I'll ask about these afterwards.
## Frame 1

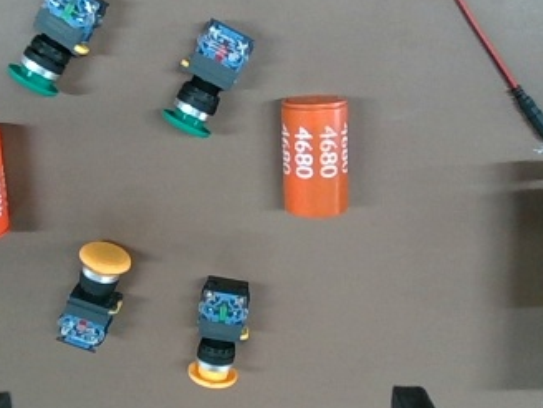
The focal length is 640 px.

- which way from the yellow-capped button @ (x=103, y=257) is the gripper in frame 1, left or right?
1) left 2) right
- 2) right
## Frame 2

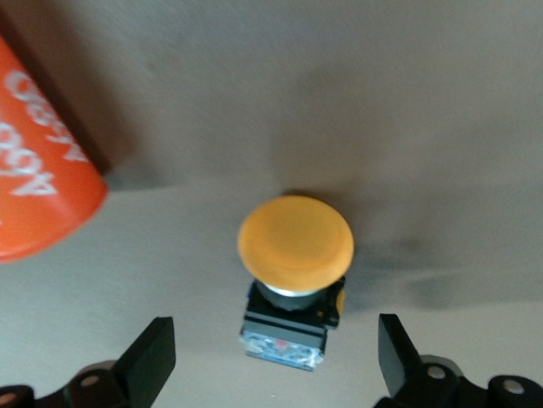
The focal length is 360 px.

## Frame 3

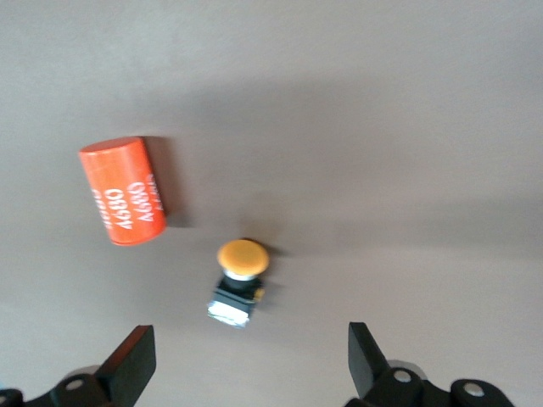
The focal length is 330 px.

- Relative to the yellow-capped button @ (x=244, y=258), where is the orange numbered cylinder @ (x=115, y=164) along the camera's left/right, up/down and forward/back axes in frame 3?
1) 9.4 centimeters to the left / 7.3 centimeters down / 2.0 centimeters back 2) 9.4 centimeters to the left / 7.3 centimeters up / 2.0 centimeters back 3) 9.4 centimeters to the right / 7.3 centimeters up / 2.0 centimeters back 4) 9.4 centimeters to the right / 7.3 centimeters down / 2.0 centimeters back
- 2) 9.4 centimeters to the left / 7.3 centimeters up / 2.0 centimeters back
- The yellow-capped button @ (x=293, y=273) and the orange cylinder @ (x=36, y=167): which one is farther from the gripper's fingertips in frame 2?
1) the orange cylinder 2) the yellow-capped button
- 1) the orange cylinder
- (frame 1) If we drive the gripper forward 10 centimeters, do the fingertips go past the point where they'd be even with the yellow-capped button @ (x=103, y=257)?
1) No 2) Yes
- 1) No
